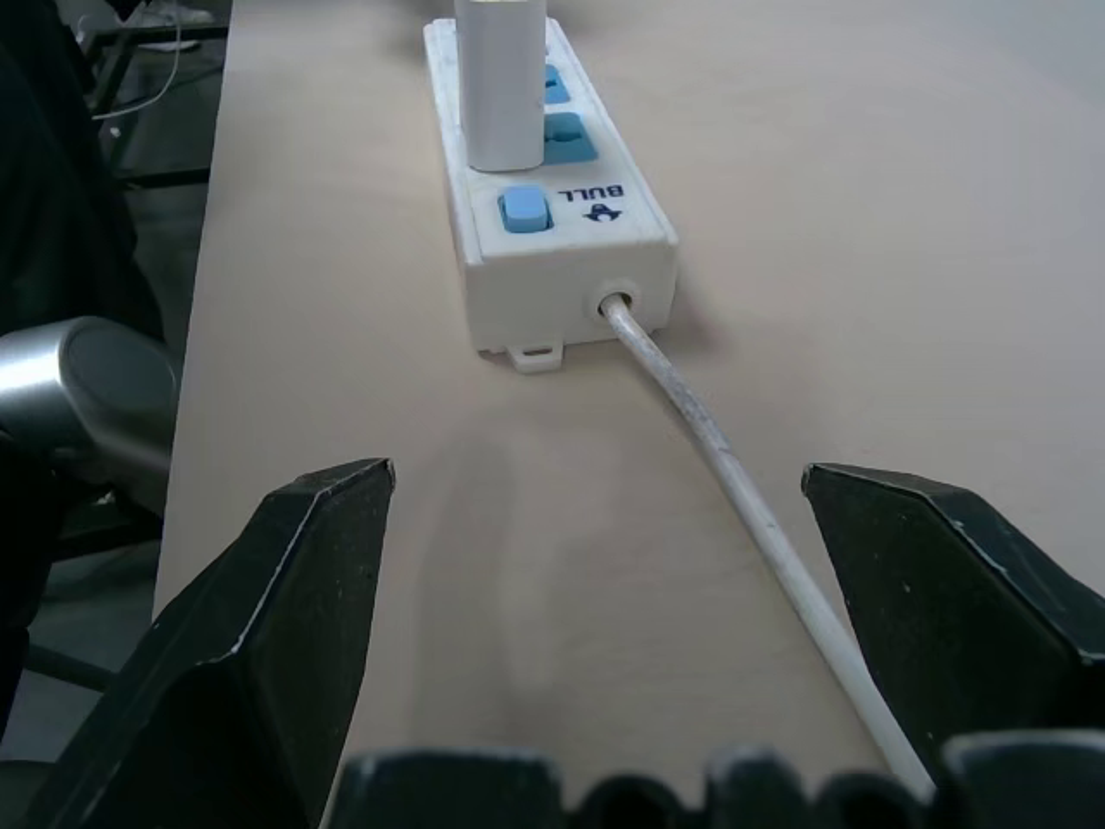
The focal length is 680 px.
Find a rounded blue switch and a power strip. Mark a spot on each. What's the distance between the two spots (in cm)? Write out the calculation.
Rounded blue switch: at (524, 206), depth ≈ 18.4 cm
Power strip: at (555, 237), depth ≈ 18.2 cm
Difference across the image ≈ 1.2 cm
Depth difference = 18.4 - 18.2 = 0.2 cm
Straight-line distance = sqrt(difference across the image^2 + depth difference^2) = sqrt(1.2^2 + 0.2^2) = 1.2 cm
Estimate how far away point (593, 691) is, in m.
0.14
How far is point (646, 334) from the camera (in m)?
0.19
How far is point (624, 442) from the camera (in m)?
0.19
